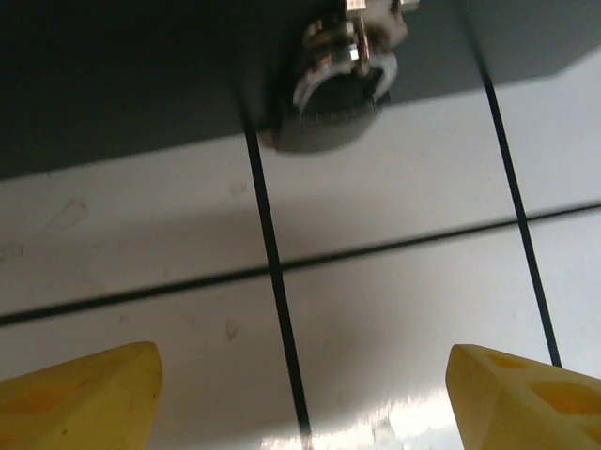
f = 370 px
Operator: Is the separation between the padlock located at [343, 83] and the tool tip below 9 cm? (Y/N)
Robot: Y
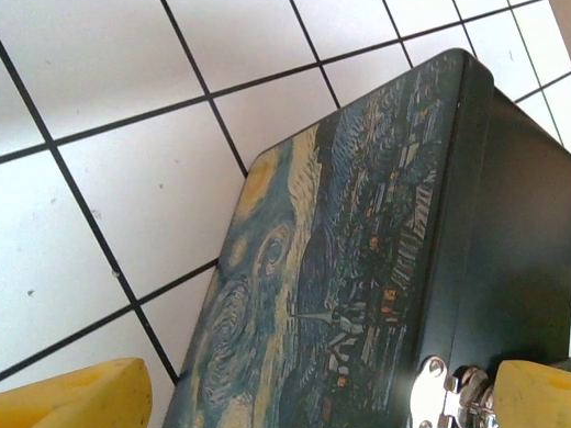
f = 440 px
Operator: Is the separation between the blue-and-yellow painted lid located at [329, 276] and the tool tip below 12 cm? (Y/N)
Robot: Y
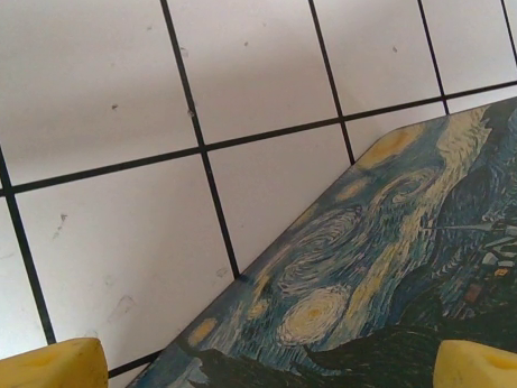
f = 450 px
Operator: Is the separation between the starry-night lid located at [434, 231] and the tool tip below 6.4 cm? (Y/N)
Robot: N
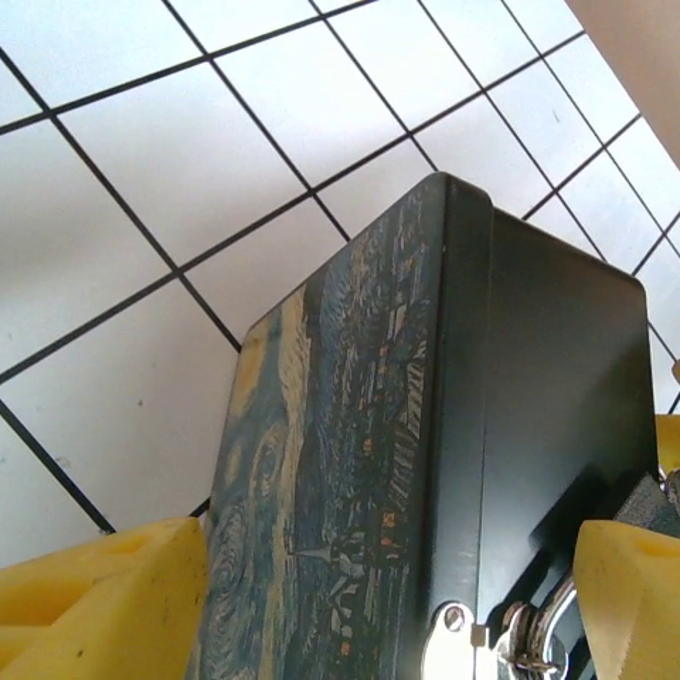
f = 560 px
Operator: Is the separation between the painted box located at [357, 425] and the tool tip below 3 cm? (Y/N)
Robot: N
